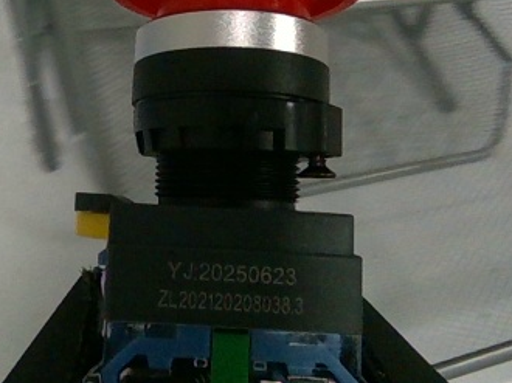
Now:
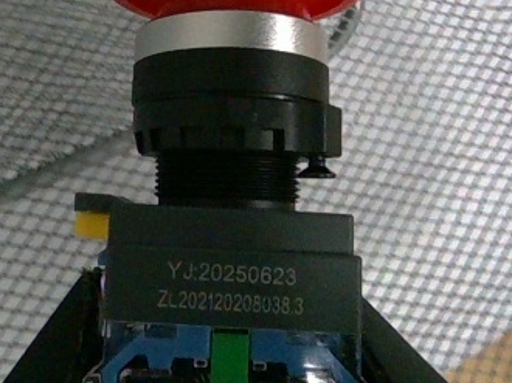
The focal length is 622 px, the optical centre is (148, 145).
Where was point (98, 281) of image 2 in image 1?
on the gripper
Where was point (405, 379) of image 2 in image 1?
on the gripper
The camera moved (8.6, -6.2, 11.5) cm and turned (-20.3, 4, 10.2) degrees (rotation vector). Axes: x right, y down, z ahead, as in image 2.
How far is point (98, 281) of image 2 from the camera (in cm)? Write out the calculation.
Same point in image 1: it moves with the camera, so can't triangulate
Estimated depth ≈ 9.4 cm
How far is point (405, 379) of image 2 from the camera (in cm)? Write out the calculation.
Same point in image 1: it moves with the camera, so can't triangulate
Estimated depth ≈ 7.6 cm
